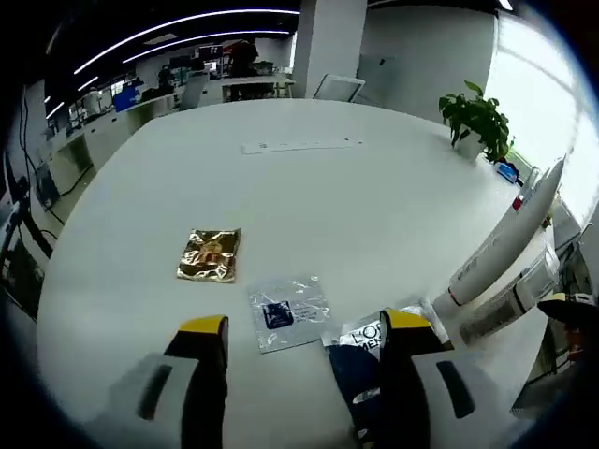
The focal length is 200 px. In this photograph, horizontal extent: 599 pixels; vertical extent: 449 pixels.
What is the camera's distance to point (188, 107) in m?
1.367

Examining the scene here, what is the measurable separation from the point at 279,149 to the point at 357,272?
0.286 metres

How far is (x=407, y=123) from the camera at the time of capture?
0.766m

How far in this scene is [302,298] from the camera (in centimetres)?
16.7

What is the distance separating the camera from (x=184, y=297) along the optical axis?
152 mm

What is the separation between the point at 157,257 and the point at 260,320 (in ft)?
0.453

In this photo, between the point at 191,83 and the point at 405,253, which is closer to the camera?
the point at 405,253

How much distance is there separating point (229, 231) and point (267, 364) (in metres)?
0.146

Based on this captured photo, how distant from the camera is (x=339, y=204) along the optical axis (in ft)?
0.864

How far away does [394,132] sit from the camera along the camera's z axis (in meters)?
0.579

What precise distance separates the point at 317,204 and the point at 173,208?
7.97 inches

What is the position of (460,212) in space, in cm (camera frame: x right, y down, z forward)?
(29.3, -2.1, 28.5)

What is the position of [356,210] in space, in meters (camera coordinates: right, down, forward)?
(0.069, -0.017, 0.257)

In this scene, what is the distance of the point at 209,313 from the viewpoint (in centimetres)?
14.7

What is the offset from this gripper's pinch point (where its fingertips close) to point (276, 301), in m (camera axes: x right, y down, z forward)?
(-0.021, 0.018, 0.038)

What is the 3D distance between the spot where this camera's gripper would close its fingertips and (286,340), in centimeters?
4.7

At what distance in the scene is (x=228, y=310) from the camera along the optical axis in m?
0.152

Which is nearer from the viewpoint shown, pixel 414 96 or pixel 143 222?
pixel 143 222

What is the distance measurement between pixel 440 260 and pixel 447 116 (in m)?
0.824

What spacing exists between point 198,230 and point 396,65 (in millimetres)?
3257

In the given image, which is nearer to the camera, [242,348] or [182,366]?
[182,366]

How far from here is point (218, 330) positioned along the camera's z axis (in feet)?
0.266

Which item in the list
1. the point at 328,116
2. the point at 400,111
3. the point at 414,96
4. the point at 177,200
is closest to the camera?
the point at 177,200

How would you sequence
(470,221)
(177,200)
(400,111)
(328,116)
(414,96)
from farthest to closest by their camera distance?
(400,111), (414,96), (328,116), (470,221), (177,200)

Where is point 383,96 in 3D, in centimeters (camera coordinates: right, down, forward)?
(124.0, -198.4, 244.2)

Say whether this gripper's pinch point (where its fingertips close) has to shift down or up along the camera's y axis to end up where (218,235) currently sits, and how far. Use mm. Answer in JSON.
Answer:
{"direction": "up", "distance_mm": 38}

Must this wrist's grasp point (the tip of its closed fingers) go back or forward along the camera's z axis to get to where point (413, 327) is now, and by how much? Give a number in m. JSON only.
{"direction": "back", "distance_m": 0.055}
